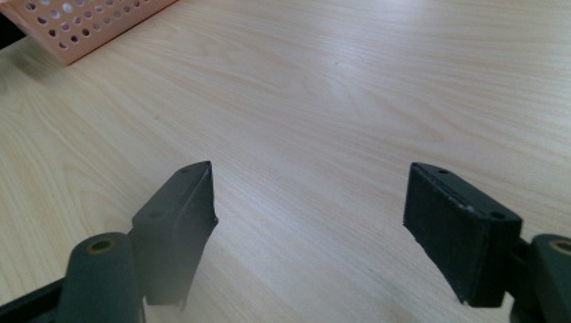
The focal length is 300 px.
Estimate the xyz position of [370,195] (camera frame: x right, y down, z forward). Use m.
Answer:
(0.049, 0.020, 0.171)

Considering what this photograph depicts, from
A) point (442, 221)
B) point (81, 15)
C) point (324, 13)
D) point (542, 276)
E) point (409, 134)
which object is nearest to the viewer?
point (542, 276)

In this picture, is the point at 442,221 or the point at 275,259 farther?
the point at 275,259

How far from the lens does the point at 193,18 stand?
380mm

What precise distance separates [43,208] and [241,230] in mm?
161

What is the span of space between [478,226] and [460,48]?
0.217 metres

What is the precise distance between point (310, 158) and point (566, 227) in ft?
0.433

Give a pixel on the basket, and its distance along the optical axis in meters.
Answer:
(81, 25), 0.359 meters

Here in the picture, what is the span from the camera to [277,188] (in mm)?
188

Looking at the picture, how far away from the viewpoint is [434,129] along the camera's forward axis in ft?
0.626

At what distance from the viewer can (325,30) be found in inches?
11.54

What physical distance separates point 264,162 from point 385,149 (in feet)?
0.259

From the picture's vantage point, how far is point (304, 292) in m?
0.145

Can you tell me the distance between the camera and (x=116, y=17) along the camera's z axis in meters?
0.382

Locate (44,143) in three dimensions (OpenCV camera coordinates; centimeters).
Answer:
(-22.3, -1.7, 27.3)

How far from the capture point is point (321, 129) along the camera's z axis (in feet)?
0.693

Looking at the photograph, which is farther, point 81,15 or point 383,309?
point 81,15

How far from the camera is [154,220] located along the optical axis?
0.066 metres
